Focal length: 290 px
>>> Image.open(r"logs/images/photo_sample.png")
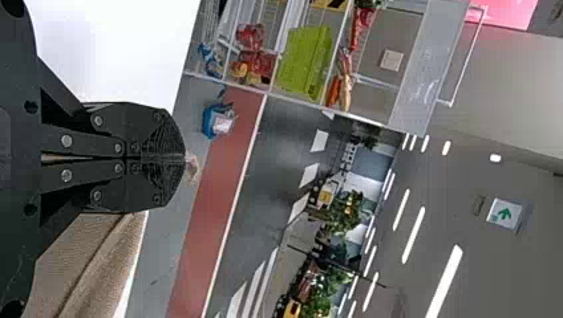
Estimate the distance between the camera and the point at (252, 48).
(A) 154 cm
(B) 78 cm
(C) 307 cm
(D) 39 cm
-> A
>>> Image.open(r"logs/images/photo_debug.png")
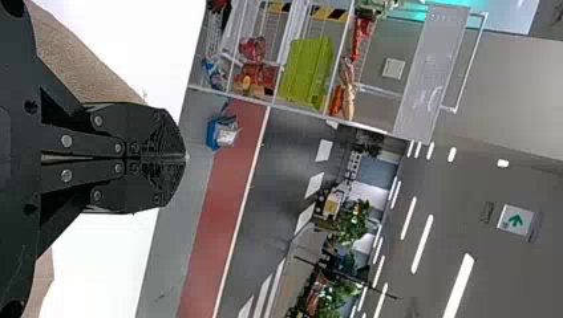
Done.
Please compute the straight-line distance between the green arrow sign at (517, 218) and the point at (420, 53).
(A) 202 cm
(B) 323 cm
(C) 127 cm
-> A
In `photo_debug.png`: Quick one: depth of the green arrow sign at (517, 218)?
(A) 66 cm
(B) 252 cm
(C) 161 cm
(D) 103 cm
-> B
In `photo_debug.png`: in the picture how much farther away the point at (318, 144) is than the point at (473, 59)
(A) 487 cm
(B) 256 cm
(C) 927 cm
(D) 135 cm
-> A
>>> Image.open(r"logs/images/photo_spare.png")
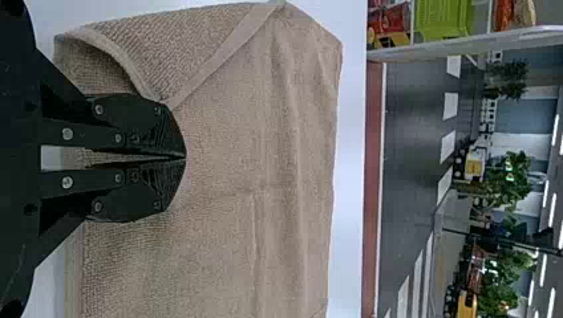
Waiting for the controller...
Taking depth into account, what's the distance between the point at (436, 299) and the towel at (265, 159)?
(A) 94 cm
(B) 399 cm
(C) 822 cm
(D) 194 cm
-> C
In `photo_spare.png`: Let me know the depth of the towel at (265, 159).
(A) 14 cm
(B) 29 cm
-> B
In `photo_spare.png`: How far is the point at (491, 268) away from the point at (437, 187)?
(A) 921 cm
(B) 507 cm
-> B
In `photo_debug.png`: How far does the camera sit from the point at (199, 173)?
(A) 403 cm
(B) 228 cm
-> B
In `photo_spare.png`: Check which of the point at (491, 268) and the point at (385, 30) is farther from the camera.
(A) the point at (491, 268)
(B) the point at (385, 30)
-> A
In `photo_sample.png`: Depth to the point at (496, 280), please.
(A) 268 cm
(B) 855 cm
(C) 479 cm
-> A
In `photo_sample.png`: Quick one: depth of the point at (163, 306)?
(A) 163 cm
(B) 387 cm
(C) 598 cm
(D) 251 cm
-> D
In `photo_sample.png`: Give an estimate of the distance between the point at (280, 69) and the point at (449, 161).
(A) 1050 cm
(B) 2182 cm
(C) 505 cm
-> C
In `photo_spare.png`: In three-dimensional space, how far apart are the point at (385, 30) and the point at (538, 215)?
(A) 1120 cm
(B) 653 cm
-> A
